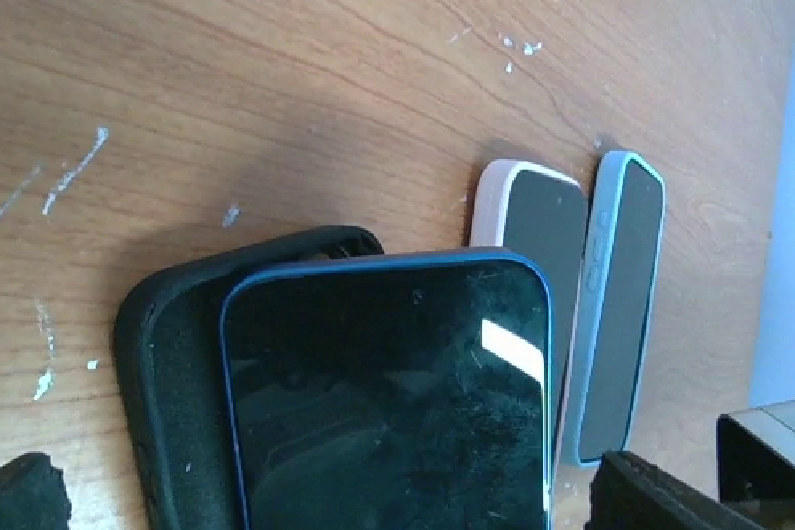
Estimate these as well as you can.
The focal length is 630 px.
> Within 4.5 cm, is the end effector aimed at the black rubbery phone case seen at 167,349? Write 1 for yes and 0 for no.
1
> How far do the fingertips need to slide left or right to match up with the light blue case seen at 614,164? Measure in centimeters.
right: 13.3
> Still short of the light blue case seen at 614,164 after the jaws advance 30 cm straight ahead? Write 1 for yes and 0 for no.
0
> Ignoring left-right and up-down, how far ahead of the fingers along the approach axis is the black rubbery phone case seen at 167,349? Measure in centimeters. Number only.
3.5
